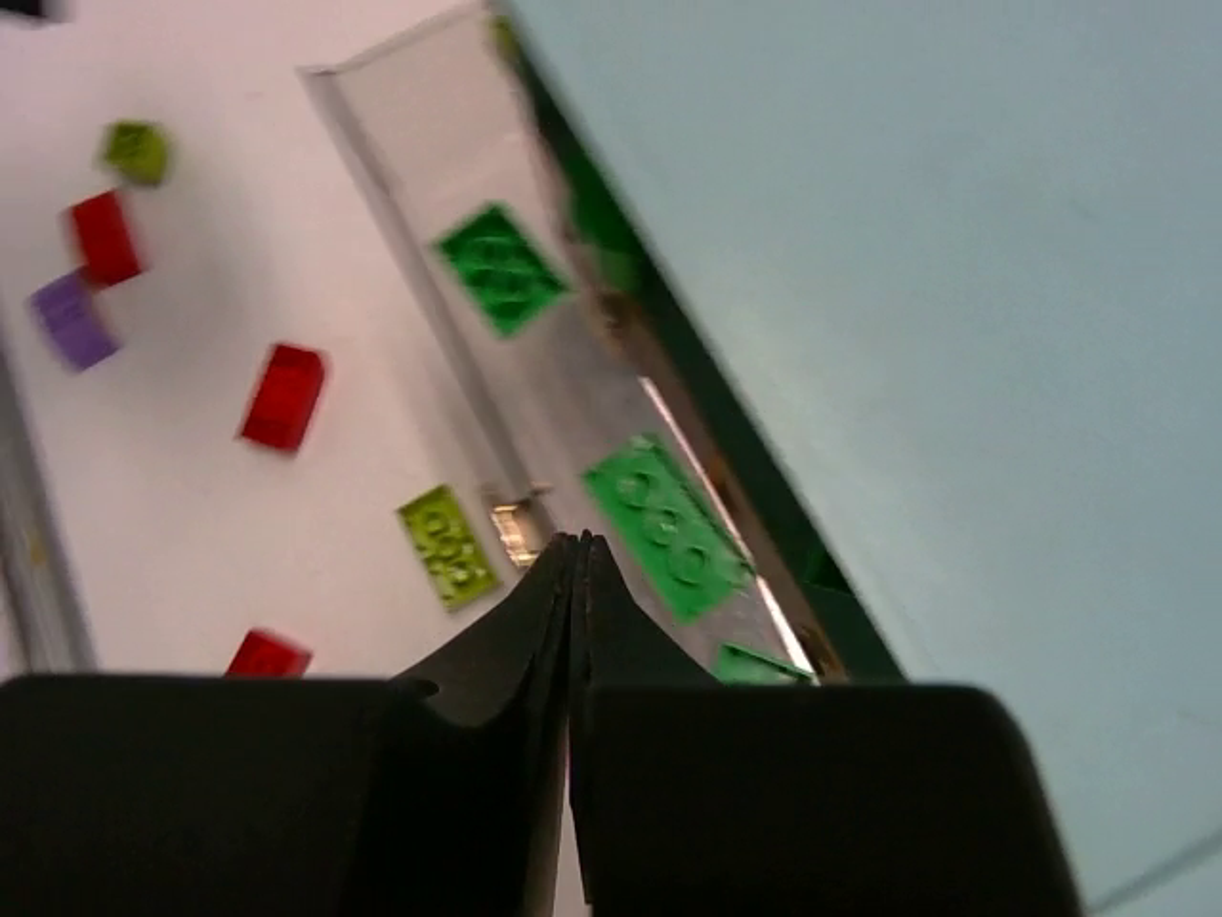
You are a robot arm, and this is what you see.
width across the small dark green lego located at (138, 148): 41mm.
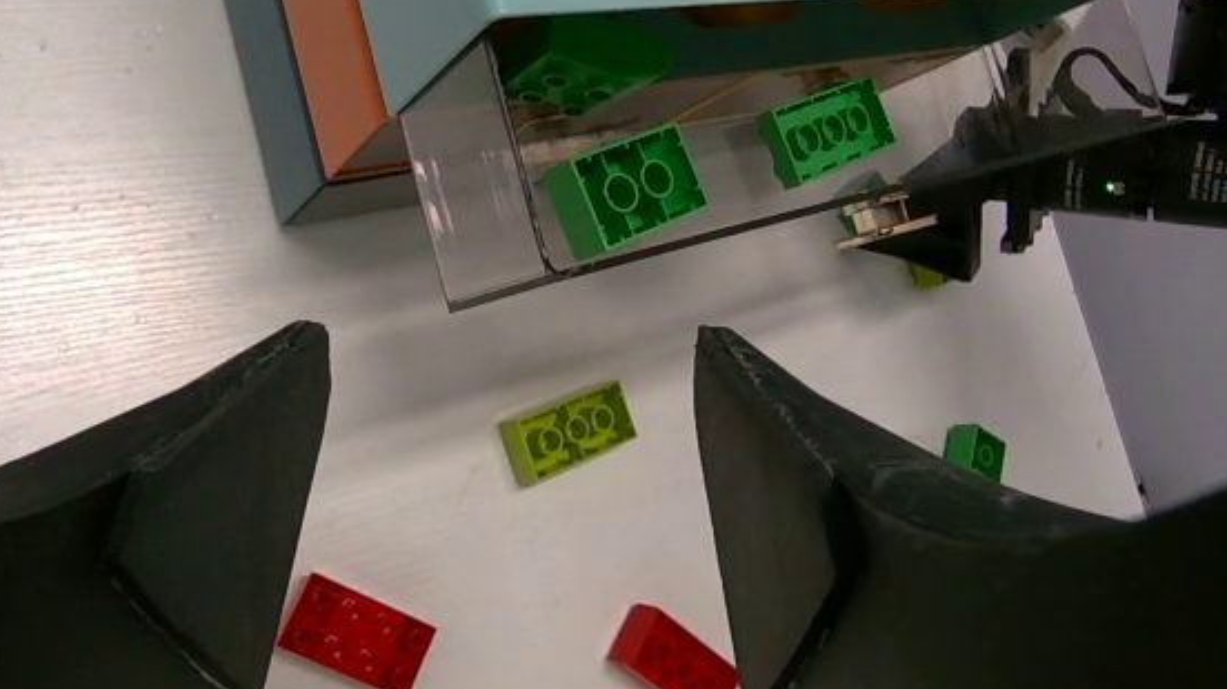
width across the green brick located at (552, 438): 32mm.
